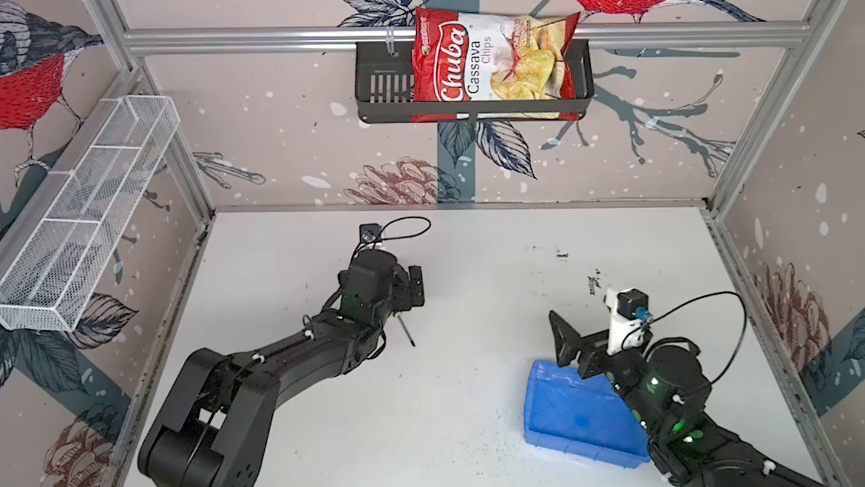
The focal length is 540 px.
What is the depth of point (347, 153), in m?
1.18
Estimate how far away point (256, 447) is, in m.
0.49
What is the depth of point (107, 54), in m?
0.94
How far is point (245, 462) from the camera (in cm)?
48.4
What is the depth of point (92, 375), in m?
0.88
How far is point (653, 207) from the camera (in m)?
1.25
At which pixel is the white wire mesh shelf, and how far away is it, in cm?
(46, 283), 70.9 cm
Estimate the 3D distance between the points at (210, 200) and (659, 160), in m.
1.03
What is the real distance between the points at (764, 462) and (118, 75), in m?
1.13
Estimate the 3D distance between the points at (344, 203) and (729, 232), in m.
0.90
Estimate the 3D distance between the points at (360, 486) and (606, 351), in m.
0.44
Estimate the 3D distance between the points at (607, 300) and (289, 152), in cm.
76.4
